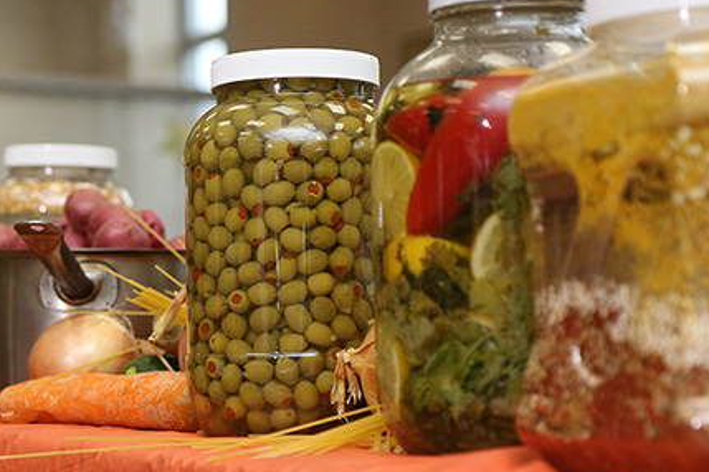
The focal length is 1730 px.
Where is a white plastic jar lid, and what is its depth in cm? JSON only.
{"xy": [295, 65], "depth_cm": 113.0}
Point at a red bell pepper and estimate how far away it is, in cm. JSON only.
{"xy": [458, 149], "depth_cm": 97.7}
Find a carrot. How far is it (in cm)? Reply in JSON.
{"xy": [103, 401], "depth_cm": 123.7}
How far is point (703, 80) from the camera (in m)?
0.85
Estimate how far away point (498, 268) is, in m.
0.97
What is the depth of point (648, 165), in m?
0.86
